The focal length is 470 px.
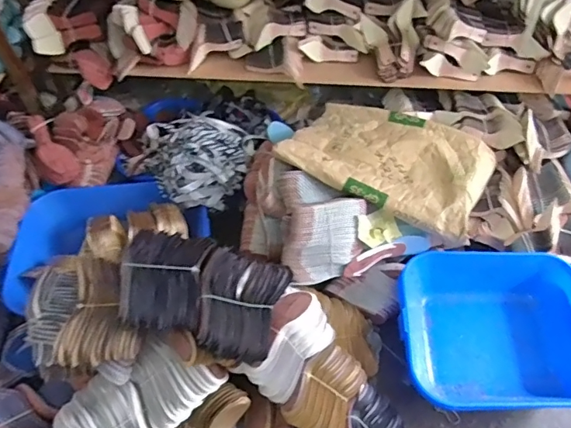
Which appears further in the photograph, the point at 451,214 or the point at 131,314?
the point at 451,214

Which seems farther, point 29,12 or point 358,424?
point 29,12

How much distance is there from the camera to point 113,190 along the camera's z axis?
1.821 meters

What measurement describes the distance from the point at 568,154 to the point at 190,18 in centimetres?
150.5

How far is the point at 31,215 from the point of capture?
69.35 inches

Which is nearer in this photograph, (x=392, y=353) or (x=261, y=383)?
(x=261, y=383)

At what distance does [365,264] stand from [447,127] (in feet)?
2.204

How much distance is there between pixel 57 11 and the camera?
1901 millimetres

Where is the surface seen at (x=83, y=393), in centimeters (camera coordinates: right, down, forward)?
(-48.5, 44.3, 122.4)

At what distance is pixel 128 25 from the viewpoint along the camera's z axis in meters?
1.748

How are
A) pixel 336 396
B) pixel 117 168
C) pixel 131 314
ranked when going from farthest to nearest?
1. pixel 117 168
2. pixel 336 396
3. pixel 131 314

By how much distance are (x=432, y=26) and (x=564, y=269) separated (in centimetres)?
104.4

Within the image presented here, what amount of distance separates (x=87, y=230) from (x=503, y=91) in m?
1.678

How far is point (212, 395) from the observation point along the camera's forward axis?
1.185 meters

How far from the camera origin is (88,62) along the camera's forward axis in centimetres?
189.4

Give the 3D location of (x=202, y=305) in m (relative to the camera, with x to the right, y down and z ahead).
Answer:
(-0.176, 0.204, 1.067)

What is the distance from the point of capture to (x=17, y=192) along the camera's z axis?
1652 mm

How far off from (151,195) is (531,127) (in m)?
1.419

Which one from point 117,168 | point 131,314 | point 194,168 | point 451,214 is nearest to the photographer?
point 131,314

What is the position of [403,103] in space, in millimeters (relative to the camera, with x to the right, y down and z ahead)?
(491, -453, 1893)

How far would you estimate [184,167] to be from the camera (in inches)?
69.81

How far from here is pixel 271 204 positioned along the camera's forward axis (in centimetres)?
159.5

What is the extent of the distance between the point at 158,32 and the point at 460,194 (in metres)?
1.240
